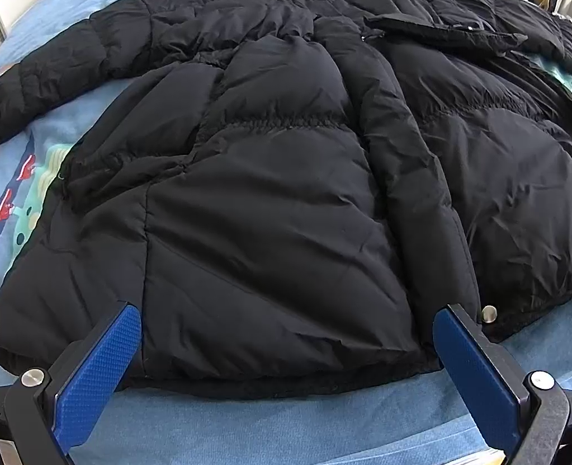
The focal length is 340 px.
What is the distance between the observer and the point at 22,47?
1.638 ft

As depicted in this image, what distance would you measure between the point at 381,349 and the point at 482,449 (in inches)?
3.76

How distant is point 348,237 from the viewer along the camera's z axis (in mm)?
195

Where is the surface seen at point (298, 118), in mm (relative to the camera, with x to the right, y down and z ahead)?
(9, -85, 246)

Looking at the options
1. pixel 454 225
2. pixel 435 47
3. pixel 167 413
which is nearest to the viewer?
pixel 167 413

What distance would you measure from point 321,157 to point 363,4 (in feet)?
1.129

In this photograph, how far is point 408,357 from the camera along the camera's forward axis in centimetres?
17.6

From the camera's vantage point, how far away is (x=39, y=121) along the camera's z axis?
35.7cm

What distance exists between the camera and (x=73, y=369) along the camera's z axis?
72 mm

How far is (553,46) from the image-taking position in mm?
344

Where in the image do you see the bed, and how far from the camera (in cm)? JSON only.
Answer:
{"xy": [279, 449], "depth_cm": 16.9}

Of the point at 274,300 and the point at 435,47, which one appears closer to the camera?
the point at 274,300

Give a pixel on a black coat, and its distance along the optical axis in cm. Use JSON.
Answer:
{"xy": [279, 158], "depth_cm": 22.2}

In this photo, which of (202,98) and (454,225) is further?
(202,98)

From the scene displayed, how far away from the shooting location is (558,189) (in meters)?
0.204

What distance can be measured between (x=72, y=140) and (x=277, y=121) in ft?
0.855

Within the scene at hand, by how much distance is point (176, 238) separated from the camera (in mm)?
201

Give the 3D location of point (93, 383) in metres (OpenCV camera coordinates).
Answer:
(-0.052, 0.042, 0.077)

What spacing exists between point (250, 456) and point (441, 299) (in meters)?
0.140
